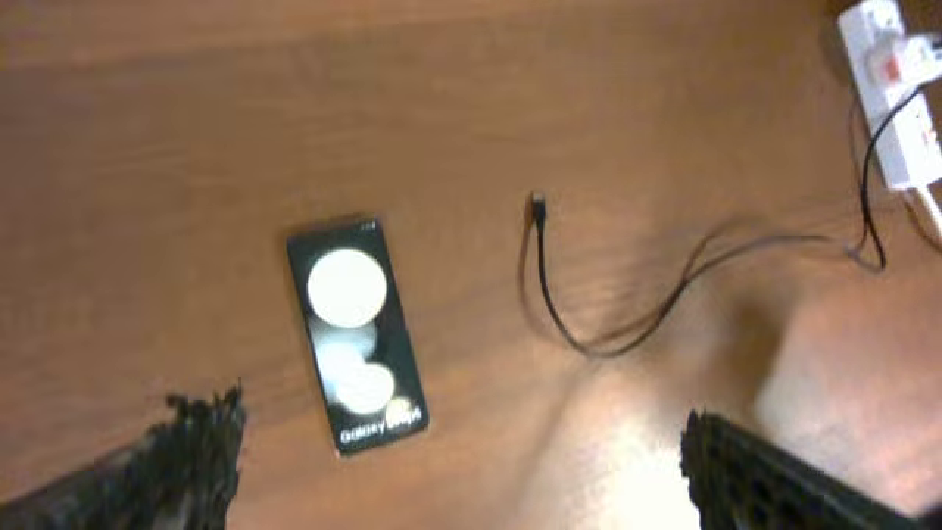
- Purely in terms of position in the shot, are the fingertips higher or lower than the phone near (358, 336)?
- Lower.
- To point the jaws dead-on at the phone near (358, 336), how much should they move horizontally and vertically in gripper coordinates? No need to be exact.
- Left: 8 cm, down: 13 cm.
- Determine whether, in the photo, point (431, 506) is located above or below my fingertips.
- Below.
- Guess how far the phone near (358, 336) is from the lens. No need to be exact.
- Approximately 35 cm.
